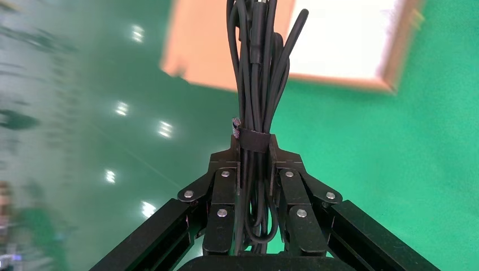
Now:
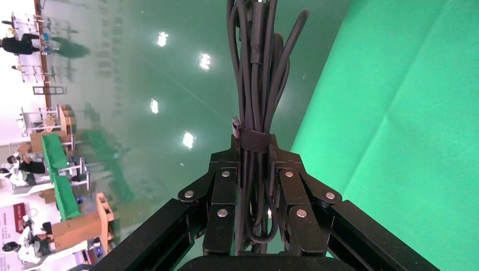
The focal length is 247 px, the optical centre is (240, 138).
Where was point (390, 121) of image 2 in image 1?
hidden
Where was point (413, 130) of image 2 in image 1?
hidden
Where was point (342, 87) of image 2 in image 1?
hidden
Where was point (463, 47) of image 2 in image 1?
[319, 124]
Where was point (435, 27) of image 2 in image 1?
[299, 109]
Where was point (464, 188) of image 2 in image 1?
hidden
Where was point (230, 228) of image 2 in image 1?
on the gripper
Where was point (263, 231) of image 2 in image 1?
on the gripper
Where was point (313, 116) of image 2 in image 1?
hidden
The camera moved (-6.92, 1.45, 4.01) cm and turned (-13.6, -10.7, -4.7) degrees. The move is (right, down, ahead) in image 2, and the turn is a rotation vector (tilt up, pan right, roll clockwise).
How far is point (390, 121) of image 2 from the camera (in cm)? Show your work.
Same point in image 1: hidden, so can't triangulate
Depth by eye ≈ 33.9 cm
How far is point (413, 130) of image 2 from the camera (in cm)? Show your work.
Same point in image 1: hidden, so can't triangulate
Depth by eye ≈ 32.2 cm
